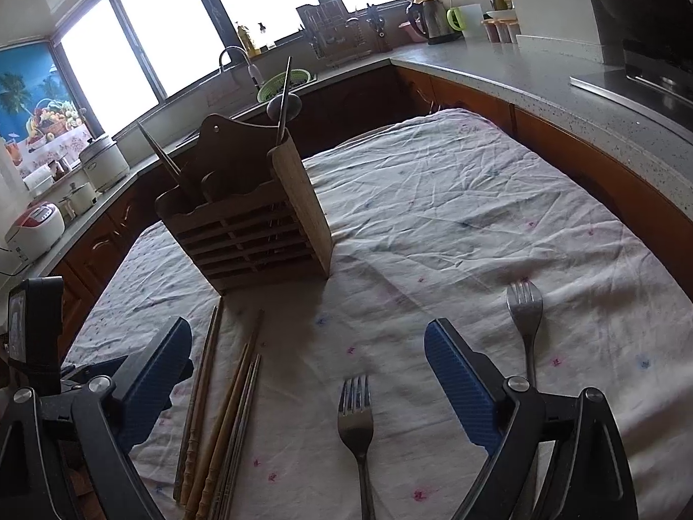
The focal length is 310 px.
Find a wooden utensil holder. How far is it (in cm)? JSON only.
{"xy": [261, 229], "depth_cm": 29.1}
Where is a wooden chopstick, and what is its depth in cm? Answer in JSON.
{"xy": [205, 368], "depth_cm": 26.8}
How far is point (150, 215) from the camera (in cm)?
155.5
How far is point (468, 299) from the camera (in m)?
0.218
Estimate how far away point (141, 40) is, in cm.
173.5
